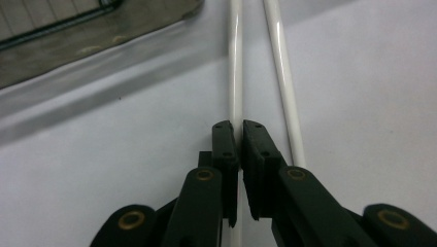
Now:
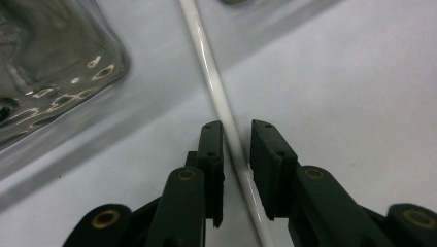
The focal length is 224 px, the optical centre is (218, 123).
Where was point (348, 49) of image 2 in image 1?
[398, 27]
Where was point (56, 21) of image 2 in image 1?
out of view
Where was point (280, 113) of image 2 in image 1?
[331, 73]
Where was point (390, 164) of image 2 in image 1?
[423, 136]
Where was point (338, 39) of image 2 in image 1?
[390, 16]
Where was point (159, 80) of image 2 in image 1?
[227, 25]
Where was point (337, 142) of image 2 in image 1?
[378, 108]
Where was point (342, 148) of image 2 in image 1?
[382, 115]
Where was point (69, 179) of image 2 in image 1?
[129, 102]
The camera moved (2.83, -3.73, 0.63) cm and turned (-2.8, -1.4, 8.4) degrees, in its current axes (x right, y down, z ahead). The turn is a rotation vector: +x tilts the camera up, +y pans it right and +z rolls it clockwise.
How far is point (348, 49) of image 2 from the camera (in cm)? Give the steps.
Same point in image 1: (398, 27)
Lens distortion: small
Without the rotation = (398, 27) rotated by (2.8, 1.4, -8.4) degrees = (394, -15)
Parallax in y = -15 − 49 = -64 px
Pixels from centre = -15 − 123 = -138 px
Depth = (focal length × move down − pixels from centre × move ahead) / parallax = (224 × (-3.73) − (-138) × 0.63) / (-64) = (-835.52 − (-86.94)) / (-64) = -748.58 / (-64) = 11.7 cm
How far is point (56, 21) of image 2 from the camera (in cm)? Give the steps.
Same point in image 1: out of view, so can't triangulate
Depth ≈ 5.2 cm
